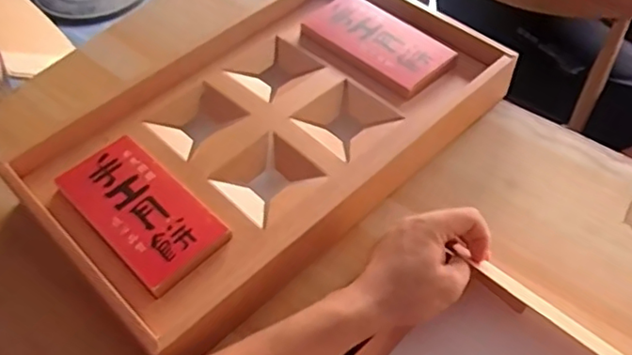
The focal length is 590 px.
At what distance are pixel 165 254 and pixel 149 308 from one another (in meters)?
0.047

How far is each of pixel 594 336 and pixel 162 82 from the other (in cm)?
50.2

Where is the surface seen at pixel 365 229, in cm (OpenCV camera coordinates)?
(4.9, 5.1, 58.3)

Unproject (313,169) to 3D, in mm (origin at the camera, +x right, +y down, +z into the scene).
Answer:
(-2, -8, 596)

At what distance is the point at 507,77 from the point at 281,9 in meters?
0.284

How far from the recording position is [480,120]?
0.669m

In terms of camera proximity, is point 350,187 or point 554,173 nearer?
point 350,187

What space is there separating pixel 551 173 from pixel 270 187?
11.61 inches

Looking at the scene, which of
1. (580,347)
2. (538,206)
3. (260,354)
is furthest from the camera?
(538,206)

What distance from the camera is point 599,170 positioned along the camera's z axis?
2.053 ft

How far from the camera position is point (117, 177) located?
1.858 feet

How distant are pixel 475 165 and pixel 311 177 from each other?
0.178 metres

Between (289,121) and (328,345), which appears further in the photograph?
(289,121)

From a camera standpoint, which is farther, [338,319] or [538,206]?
[538,206]

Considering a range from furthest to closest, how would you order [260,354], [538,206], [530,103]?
[530,103], [538,206], [260,354]

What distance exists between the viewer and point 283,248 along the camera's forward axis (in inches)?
20.04

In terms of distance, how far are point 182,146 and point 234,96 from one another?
83 mm

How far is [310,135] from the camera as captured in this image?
0.614 m

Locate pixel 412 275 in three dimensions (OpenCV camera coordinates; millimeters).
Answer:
(76, 78, 468)

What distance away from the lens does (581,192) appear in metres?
0.608

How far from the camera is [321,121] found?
2.106 feet

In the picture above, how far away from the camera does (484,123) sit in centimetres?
66.5

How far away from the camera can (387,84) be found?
0.652 metres
